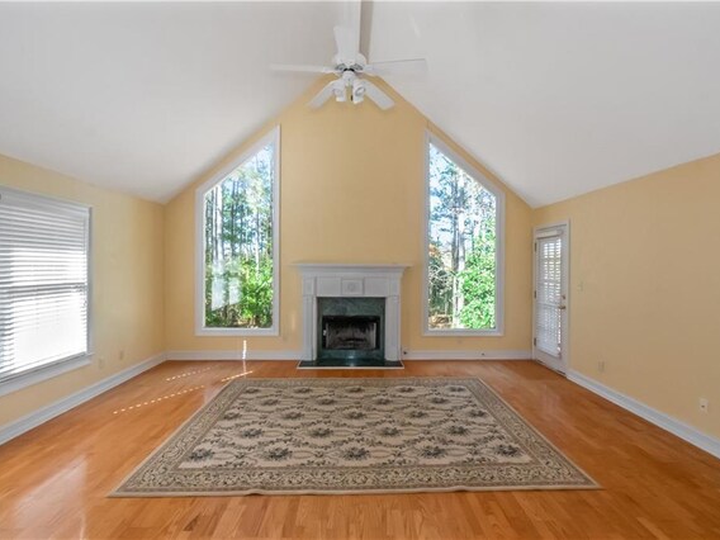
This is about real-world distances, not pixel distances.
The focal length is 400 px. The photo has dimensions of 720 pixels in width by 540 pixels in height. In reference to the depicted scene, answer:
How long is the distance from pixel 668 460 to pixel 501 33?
3.55 meters

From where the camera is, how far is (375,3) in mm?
4007

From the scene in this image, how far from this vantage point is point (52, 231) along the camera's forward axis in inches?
145

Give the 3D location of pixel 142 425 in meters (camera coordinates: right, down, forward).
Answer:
(-1.88, 1.34, 3.44)

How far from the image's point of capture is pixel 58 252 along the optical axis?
3779 mm

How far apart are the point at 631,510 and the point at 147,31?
4460mm

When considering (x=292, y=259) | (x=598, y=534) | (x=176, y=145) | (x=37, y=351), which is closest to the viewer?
(x=598, y=534)

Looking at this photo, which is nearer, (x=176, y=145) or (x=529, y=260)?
(x=176, y=145)

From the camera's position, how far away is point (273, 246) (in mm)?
5766

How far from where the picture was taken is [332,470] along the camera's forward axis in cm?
266

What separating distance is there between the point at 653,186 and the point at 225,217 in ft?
16.9

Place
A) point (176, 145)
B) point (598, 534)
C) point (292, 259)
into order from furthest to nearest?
point (292, 259) → point (176, 145) → point (598, 534)

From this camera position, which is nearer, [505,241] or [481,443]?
[481,443]

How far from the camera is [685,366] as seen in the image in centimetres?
321

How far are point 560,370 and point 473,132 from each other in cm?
323

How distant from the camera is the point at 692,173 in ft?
10.4

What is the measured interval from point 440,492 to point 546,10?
3.40 m

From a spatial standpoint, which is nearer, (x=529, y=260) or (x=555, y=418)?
(x=555, y=418)

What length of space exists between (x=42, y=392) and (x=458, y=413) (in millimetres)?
3709

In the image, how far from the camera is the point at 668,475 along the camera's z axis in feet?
8.52

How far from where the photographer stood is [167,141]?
4364 mm

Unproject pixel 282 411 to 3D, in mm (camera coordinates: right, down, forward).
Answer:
(-731, 1326, 3728)

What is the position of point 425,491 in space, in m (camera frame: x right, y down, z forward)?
(0.40, 1.36, 2.43)
